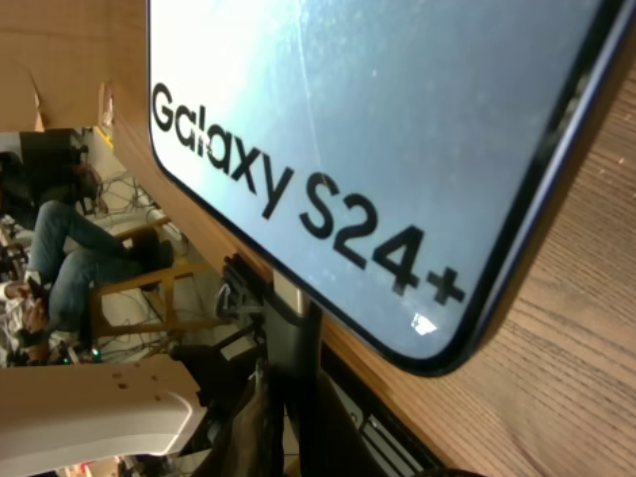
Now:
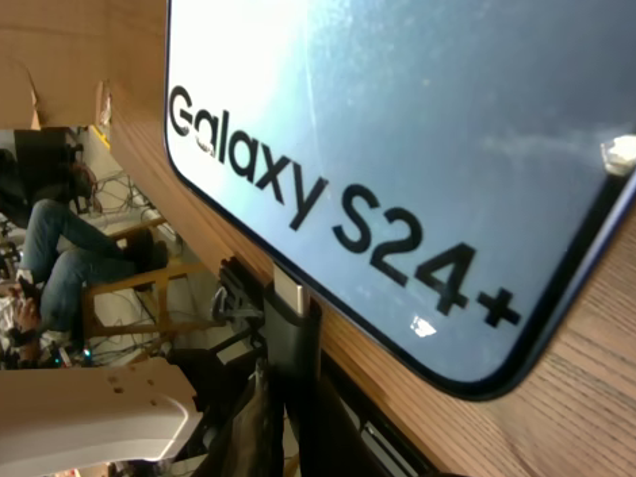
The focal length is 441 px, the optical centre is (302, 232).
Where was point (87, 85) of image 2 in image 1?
[89, 87]
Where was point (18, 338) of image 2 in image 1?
[27, 339]
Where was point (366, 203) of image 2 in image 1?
[327, 190]
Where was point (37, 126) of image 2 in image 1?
[40, 128]
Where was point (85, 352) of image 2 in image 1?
[94, 351]
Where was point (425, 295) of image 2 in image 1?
[382, 276]
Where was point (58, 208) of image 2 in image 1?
[64, 210]
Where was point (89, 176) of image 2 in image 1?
[95, 177]
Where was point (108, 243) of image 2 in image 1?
[114, 244]
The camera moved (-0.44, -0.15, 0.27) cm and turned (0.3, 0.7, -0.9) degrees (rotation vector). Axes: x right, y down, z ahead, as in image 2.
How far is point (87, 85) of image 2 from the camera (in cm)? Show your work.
In image 1: (89, 87)
Lens distortion: small
Corrected for the turn = (89, 87) rotated by (-0.3, -0.7, 0.9) degrees = (85, 85)
Disparity in x = 85 - 87 = -2 px, too small to triangulate
Estimated depth ~ 73.1 cm
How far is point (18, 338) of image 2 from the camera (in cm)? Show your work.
In image 1: (27, 339)
Lens distortion: small
Corrected for the turn = (27, 339) rotated by (-0.3, -0.7, 0.9) degrees = (17, 338)
Disparity in x = 17 - 18 = -1 px, too small to triangulate
Estimated depth ~ 167.3 cm
